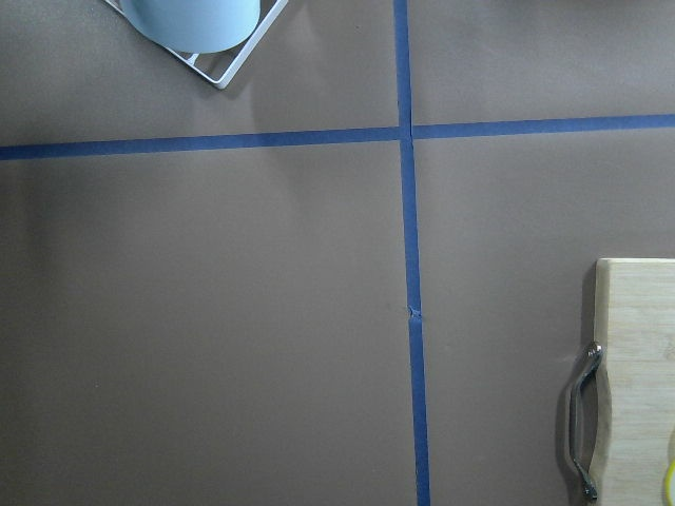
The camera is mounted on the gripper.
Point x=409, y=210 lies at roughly 362 millimetres from the camera.
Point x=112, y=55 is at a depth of 355 millimetres.
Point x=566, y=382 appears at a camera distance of 367 millimetres.
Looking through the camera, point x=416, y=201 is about 362 millimetres away.
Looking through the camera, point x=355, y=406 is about 365 millimetres away.
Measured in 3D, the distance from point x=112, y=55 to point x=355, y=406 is 313 millimetres.
